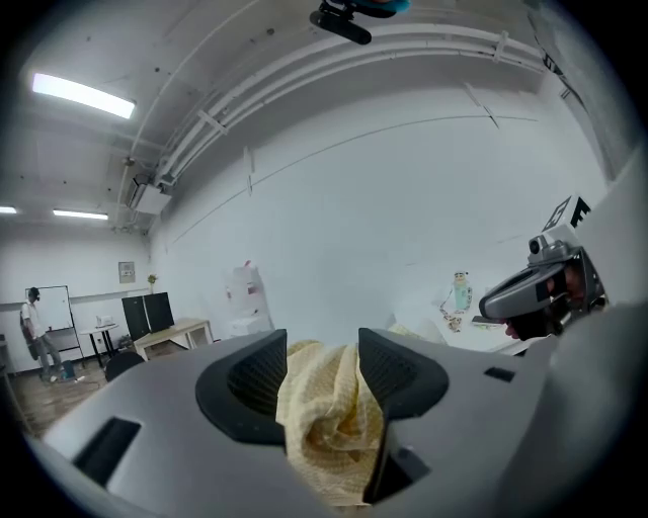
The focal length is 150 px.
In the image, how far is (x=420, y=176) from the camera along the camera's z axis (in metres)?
0.95

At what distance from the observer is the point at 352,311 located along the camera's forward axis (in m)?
1.13

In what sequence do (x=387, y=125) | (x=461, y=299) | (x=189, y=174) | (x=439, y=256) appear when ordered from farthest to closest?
(x=189, y=174), (x=387, y=125), (x=439, y=256), (x=461, y=299)

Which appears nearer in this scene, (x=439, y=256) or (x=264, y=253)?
(x=439, y=256)

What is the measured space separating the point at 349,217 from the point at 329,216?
0.529ft

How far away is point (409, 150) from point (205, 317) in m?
3.04

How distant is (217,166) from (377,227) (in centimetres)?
225.2

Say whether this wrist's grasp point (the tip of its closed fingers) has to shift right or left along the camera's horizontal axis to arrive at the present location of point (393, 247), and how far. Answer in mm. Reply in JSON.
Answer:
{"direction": "right", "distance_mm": 488}

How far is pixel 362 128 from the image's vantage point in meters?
1.08

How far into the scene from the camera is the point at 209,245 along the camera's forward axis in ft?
5.63

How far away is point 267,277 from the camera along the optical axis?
1.38 m

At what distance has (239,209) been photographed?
1.51 metres

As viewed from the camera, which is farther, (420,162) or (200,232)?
(200,232)

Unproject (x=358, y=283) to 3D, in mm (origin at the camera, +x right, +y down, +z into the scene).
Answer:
(265, 204, 1112)

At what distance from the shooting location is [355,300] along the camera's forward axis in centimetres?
112.0

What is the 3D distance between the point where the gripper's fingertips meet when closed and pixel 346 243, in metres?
1.05

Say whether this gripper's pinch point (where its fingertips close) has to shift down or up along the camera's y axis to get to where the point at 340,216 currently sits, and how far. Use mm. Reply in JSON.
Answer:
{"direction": "up", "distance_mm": 365}

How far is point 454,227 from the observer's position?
0.88 metres

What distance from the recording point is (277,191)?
134.4 cm

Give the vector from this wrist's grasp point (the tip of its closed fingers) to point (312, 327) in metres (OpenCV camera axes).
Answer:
(-0.101, 0.554, 1.127)

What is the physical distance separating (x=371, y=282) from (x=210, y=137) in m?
2.16

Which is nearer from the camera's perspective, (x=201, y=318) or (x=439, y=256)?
(x=439, y=256)

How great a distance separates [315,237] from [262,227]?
1.843 ft

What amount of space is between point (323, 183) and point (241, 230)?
0.97 m

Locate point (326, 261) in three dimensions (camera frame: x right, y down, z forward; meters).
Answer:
(0.025, 0.040, 1.193)

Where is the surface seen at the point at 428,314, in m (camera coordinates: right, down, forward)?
(0.666, 0.366, 0.823)

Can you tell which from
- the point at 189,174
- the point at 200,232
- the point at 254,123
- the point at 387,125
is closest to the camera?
the point at 387,125
